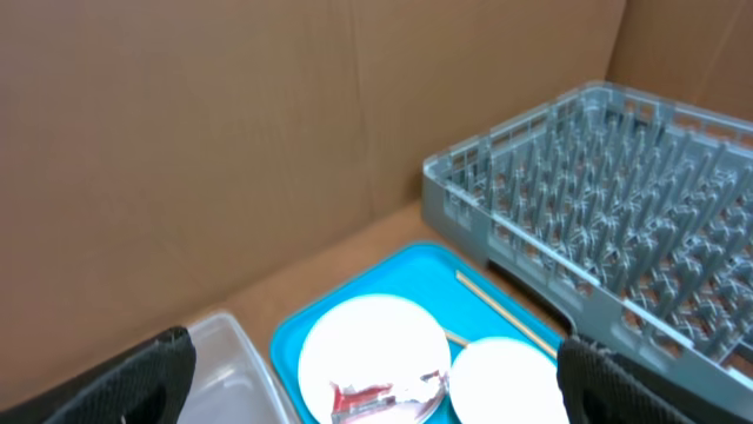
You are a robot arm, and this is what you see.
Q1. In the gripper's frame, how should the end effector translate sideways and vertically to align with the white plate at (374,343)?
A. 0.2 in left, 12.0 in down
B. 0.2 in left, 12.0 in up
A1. A.

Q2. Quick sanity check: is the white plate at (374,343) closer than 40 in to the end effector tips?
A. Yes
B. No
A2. A.

